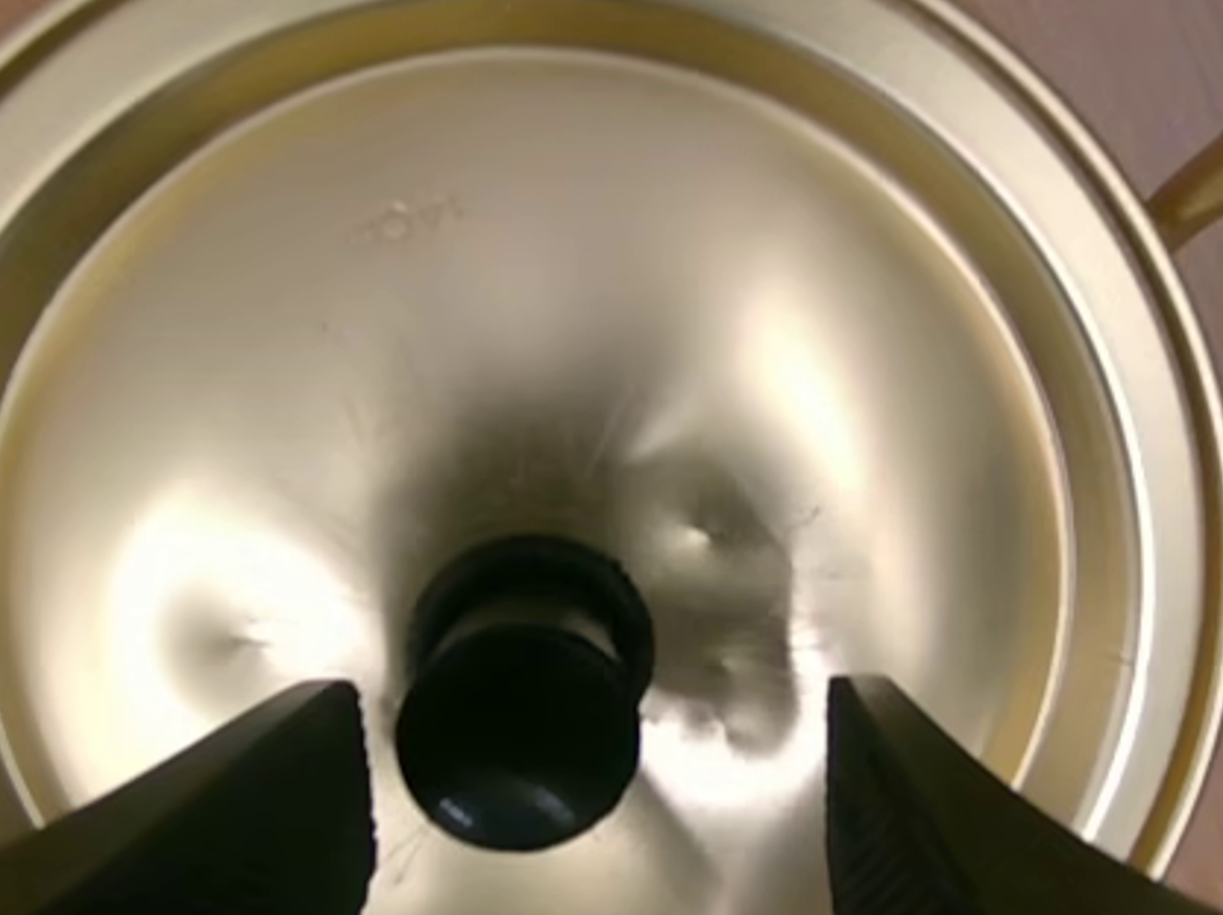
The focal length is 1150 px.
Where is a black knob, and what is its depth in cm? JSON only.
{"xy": [526, 699], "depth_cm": 10.7}
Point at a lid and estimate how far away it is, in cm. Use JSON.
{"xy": [643, 288], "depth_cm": 13.3}
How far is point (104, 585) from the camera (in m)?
0.132
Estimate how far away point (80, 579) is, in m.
0.132
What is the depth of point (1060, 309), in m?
0.135
